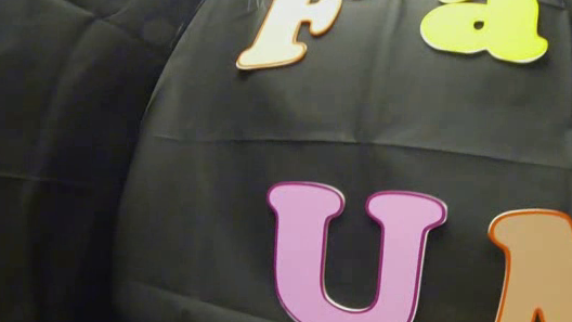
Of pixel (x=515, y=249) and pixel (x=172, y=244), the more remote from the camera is pixel (x=172, y=244).
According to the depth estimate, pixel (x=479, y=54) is 0.481 m from the camera.
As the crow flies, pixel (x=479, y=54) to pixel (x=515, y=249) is 0.364 m.
